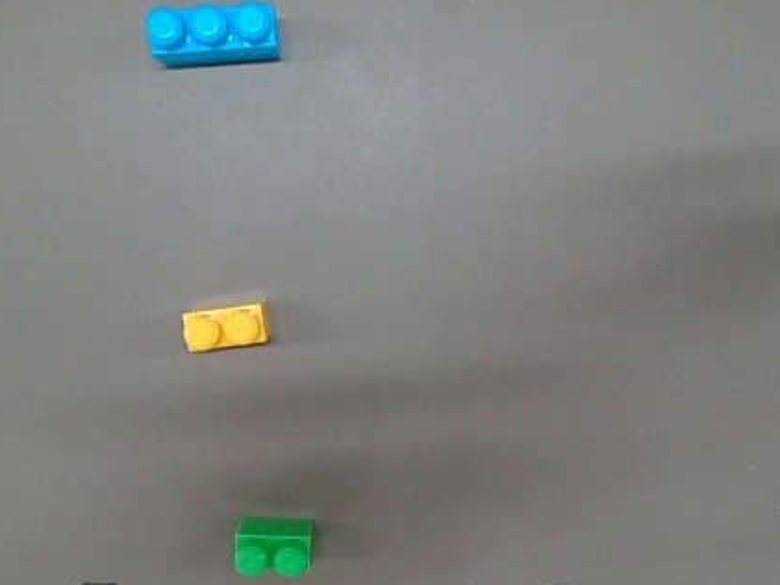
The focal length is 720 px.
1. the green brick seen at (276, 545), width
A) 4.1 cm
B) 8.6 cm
A)
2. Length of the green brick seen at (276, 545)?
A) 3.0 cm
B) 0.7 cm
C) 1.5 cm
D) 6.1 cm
D)
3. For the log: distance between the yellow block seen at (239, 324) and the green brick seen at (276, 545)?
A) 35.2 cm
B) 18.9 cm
B)
